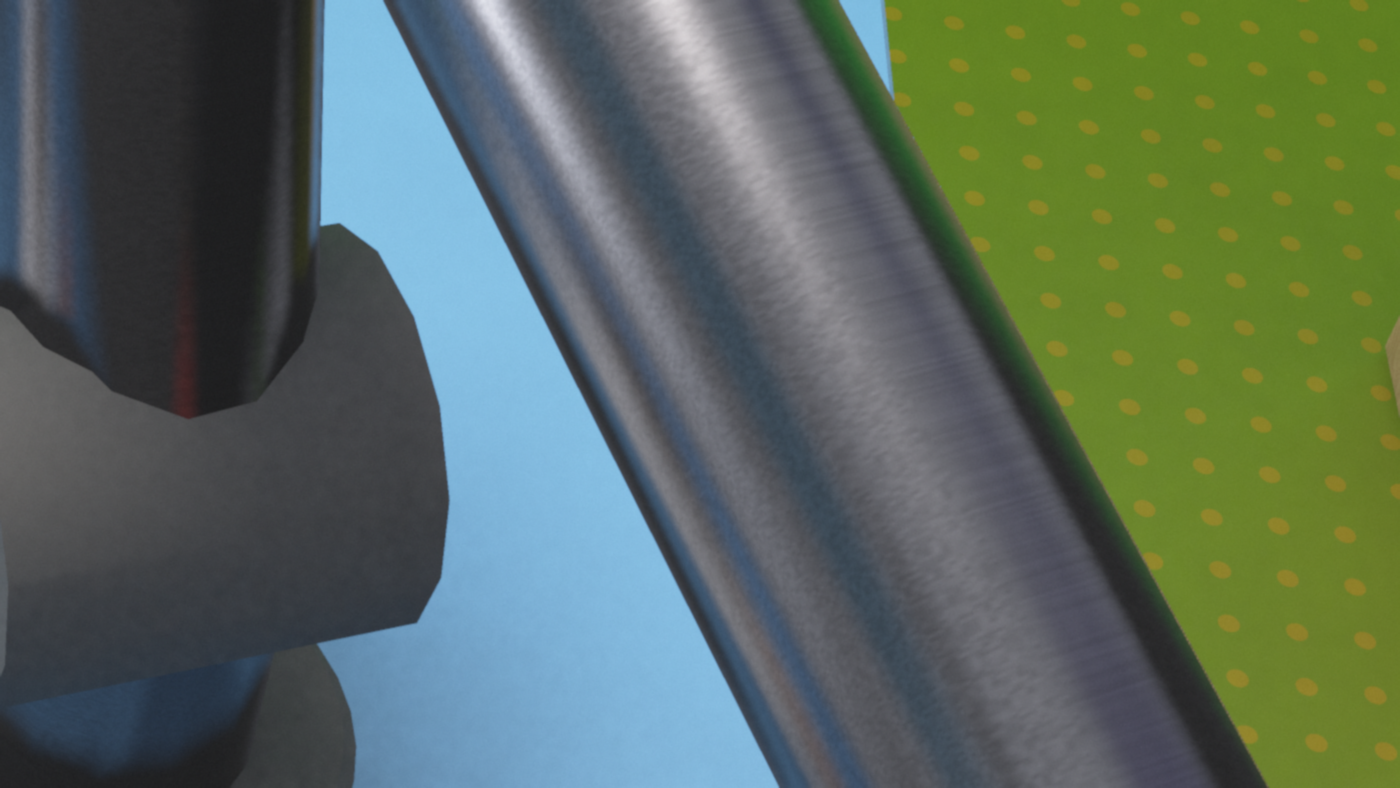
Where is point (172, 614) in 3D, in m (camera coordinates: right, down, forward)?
(-0.124, 0.052, 1.033)

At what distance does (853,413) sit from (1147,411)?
5.793ft

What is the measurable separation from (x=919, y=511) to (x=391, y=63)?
647mm

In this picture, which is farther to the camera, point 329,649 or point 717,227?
point 329,649

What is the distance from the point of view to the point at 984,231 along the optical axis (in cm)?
260.9

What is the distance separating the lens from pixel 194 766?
1.106 m

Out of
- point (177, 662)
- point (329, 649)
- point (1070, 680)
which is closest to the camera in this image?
point (1070, 680)

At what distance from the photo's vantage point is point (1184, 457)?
2.513 meters

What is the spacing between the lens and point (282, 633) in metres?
1.061

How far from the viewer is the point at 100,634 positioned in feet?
3.367

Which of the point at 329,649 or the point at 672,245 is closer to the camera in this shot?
the point at 672,245

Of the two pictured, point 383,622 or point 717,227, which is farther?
point 383,622

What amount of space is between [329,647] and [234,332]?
0.216m

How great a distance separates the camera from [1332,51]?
2.805 metres

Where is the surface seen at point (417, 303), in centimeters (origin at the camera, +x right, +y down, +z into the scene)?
(-8.5, -2.7, 132.2)

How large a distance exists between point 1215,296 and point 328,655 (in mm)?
1462

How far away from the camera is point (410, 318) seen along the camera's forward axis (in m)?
1.055

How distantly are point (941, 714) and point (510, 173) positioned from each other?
0.452ft

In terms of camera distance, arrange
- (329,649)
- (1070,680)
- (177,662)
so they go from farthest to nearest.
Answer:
1. (329,649)
2. (177,662)
3. (1070,680)

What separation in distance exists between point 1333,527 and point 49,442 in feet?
5.173

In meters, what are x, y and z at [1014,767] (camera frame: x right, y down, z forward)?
(0.054, 0.064, 0.758)

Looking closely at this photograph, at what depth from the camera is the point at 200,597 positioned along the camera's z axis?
1034 mm

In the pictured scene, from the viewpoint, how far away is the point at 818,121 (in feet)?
2.649
